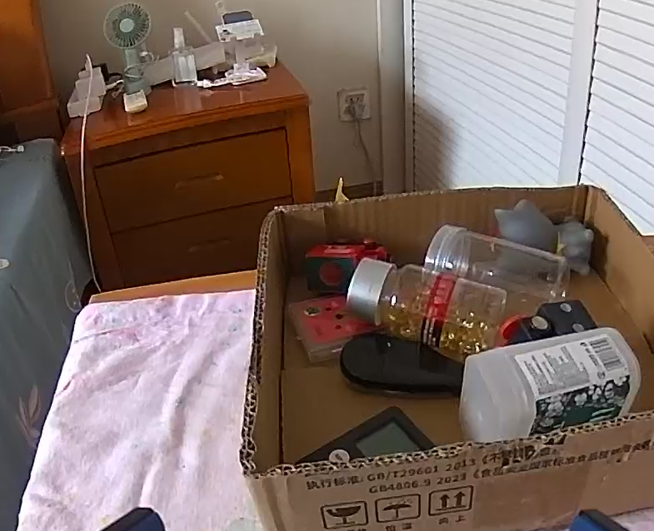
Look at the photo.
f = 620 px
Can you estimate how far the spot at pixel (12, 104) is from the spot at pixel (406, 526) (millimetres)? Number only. 1227
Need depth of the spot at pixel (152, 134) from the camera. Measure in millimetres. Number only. 1093
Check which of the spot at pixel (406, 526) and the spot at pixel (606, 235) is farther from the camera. spot at pixel (606, 235)
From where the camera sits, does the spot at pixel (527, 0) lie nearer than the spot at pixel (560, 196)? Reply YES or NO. NO
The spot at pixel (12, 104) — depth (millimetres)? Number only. 1156
